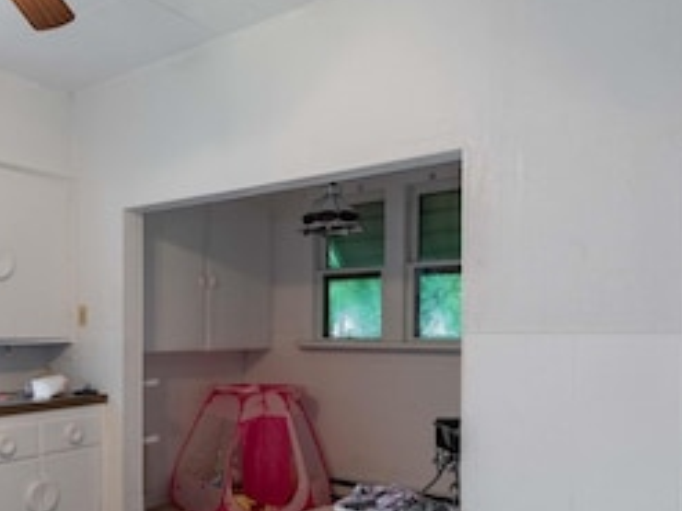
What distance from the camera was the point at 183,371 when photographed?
4.56 m

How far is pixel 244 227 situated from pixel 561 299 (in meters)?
3.04

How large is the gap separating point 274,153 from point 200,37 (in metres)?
0.77

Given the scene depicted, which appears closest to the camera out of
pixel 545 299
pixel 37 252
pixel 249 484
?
pixel 545 299

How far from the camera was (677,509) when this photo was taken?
212 centimetres

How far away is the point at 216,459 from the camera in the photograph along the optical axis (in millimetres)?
4575

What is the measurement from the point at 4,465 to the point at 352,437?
265cm

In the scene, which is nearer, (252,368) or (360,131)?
(360,131)

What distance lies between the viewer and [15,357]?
3549mm

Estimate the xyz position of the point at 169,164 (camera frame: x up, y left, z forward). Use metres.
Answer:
(0.48, 0.98, 3.37)

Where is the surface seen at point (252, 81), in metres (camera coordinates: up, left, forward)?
(0.82, 0.48, 3.12)

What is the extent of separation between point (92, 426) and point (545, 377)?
2.48m

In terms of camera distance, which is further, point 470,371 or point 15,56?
point 15,56

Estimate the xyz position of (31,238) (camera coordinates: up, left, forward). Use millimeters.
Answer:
(88, 1861, 3463)

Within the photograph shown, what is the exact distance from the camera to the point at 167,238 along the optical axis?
4.21 metres

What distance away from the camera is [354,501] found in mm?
2585

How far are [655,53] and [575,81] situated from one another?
23 centimetres

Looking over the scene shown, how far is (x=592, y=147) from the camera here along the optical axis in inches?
94.0

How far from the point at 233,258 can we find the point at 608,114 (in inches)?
120

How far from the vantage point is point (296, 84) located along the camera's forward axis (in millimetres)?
2982

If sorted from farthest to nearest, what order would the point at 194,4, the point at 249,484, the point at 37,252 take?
the point at 249,484
the point at 37,252
the point at 194,4

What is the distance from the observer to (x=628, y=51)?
2368 millimetres

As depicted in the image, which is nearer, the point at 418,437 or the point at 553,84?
the point at 553,84
